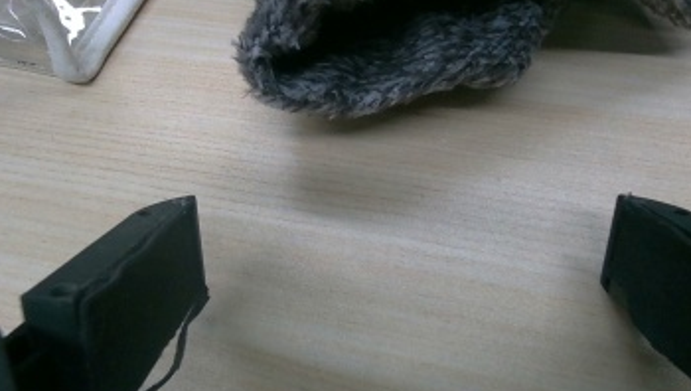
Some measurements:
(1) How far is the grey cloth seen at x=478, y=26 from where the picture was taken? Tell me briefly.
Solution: It's about 0.10 m away.
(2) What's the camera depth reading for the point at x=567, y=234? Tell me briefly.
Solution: It's 0.10 m away.
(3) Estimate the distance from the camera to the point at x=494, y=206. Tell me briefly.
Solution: It's roughly 0.11 m from the lens.
